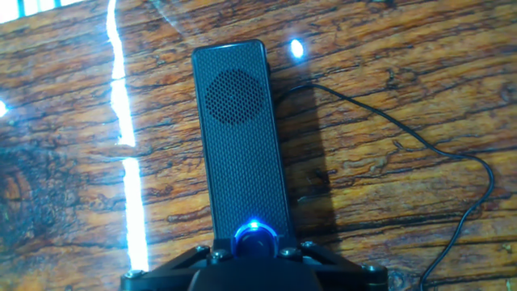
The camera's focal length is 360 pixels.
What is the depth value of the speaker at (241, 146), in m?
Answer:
About 0.27 m
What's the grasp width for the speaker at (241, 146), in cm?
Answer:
About 6 cm
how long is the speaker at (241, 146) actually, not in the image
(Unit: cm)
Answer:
About 14 cm
